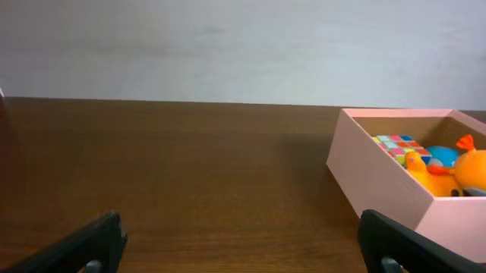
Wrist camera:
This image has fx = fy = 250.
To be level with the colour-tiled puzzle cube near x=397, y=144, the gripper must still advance 258 mm.
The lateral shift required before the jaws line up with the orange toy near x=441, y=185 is 236 mm to the right.
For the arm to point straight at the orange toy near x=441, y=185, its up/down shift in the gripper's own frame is 107 mm down.
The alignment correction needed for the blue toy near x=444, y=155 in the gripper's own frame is 289 mm to the right and 105 mm down.
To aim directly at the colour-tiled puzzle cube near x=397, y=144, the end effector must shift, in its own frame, down.
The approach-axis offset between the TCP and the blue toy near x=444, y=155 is 233 mm.
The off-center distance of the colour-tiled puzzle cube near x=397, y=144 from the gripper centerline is 234 mm to the right.
